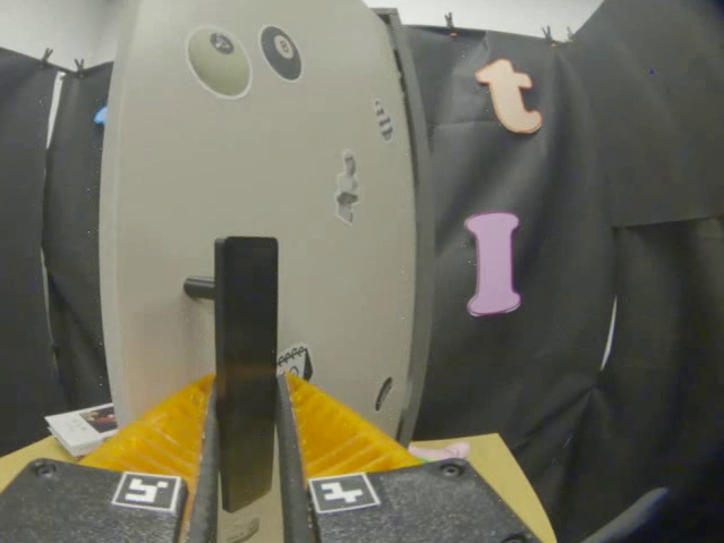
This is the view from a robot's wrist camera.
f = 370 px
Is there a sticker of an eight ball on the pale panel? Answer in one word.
Yes
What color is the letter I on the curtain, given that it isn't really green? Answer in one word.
Purple
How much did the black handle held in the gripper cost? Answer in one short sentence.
The photo doesn't show what the handle cost.
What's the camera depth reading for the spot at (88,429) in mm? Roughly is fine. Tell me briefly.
Its depth is about 577 millimeters.
